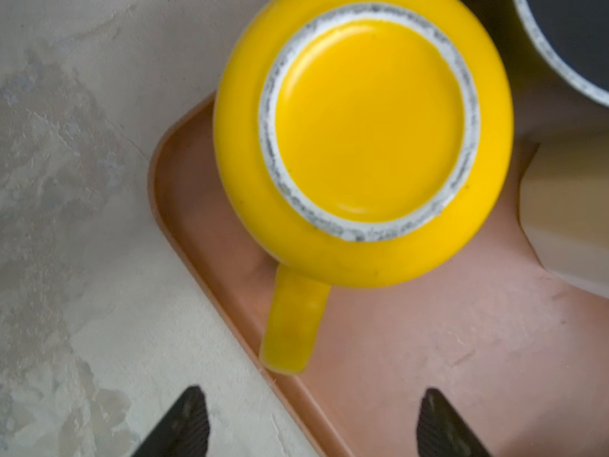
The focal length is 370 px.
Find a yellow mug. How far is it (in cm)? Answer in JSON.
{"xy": [364, 126], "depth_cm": 8.9}
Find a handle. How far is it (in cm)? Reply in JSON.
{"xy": [298, 304], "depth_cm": 10.9}
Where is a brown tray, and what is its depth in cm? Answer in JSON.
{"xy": [557, 369], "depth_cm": 19.3}
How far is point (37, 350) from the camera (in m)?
0.194
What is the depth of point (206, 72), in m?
0.188
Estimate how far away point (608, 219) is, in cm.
13.3
